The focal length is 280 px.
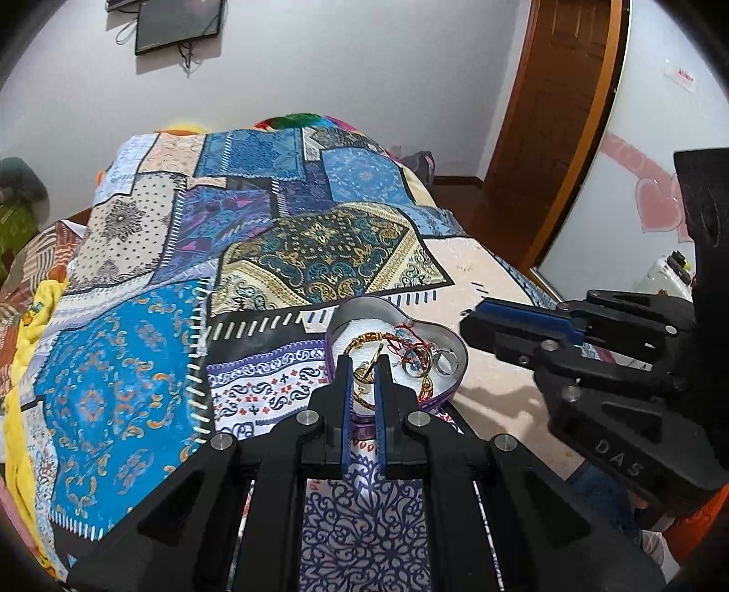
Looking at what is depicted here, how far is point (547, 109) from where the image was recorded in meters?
1.259

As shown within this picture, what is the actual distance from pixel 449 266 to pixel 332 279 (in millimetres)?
135

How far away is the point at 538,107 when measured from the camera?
131.4cm

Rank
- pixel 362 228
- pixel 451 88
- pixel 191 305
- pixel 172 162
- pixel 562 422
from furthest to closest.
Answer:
pixel 451 88, pixel 172 162, pixel 362 228, pixel 191 305, pixel 562 422

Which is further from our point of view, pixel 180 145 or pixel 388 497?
pixel 180 145

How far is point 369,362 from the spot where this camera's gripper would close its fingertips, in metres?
0.054

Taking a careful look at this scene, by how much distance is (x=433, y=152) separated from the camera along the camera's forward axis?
69.15 inches

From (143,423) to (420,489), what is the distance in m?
0.202

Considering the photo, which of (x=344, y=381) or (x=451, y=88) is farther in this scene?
(x=451, y=88)

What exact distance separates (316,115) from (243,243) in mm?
594

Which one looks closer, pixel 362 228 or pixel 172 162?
pixel 362 228

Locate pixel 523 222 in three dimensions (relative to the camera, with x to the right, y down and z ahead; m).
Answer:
(1.129, -0.507, 1.730)

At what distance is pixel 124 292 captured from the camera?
11.36 inches

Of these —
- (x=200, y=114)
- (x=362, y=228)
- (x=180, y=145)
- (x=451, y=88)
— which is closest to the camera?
(x=362, y=228)

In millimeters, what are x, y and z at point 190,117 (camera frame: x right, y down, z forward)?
(-823, -831, 933)

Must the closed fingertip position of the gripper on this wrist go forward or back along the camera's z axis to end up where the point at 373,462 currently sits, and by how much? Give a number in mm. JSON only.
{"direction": "forward", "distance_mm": 22}

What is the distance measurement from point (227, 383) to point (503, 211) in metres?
2.177

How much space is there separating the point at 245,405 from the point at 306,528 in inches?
3.71

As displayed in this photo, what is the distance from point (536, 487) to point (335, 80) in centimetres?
159.2

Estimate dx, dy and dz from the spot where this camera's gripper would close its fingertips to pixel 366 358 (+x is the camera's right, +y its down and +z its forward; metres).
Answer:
(0.001, 0.009, 0.055)

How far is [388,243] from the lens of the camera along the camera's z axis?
0.311 metres

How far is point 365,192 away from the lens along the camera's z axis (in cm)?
60.2

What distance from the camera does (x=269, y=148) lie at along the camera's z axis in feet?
1.973

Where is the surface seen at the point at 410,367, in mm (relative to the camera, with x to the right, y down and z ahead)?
(31, 51, 186)

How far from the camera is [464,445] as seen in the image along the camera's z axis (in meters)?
0.067

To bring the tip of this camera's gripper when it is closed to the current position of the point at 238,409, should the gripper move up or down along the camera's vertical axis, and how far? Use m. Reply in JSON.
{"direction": "down", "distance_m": 0.045}

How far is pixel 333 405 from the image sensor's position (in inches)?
3.49
